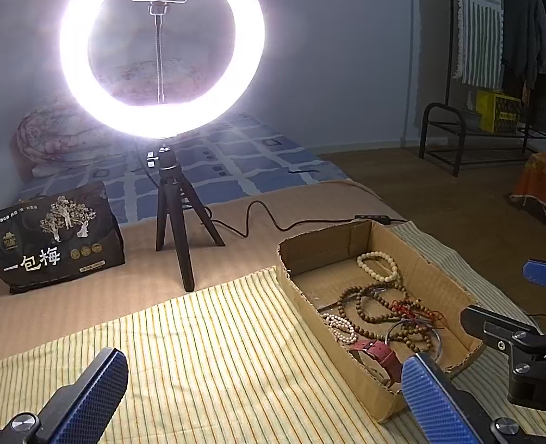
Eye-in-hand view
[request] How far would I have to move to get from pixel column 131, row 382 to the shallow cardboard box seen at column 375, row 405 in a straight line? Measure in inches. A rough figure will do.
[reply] 10 inches
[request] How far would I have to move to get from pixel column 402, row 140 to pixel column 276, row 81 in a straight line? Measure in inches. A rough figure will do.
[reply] 40 inches
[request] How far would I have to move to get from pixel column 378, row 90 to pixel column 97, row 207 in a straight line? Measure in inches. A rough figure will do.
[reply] 76 inches
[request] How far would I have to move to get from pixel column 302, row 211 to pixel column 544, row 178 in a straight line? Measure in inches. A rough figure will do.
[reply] 55 inches
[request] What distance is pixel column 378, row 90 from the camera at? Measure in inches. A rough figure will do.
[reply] 77 inches
